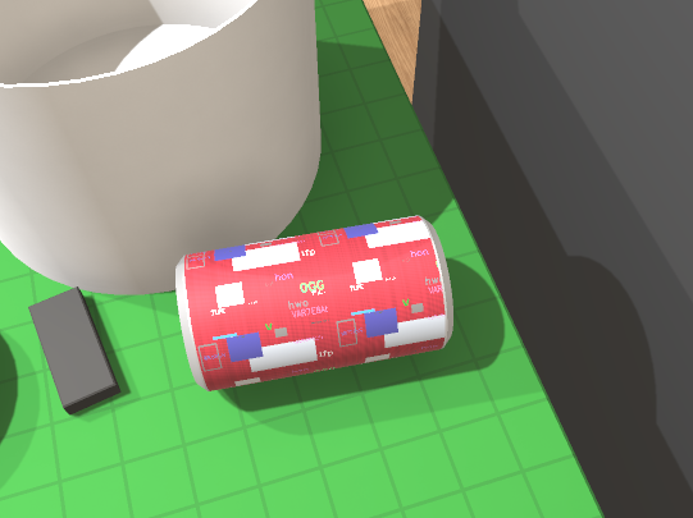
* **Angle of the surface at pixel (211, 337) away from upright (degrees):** 49 deg
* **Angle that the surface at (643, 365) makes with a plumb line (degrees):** 0 deg
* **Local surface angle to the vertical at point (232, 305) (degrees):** 71 deg
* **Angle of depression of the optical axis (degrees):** 58 deg
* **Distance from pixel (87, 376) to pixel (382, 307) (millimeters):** 152 mm
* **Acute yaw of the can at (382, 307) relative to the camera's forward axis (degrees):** 80 deg
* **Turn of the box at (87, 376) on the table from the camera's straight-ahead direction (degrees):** 26 deg
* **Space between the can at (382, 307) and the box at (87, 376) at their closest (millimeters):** 41 mm
